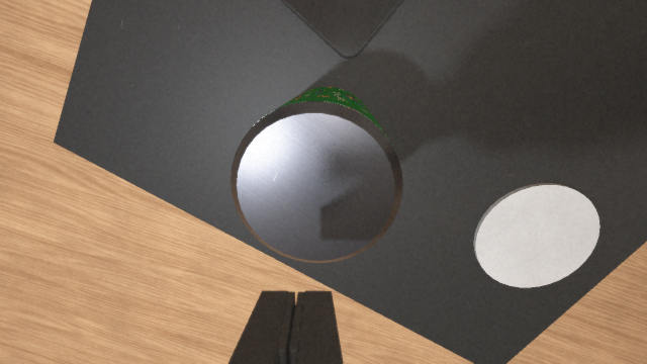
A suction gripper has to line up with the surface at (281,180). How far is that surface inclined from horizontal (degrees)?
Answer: 0
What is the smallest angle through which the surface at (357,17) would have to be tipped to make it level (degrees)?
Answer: 0
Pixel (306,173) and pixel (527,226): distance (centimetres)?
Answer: 21
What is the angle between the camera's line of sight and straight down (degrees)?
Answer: 20
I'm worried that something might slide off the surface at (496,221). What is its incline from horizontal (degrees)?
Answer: 0
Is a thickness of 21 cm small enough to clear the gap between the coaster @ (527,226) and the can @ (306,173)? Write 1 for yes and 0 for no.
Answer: 0
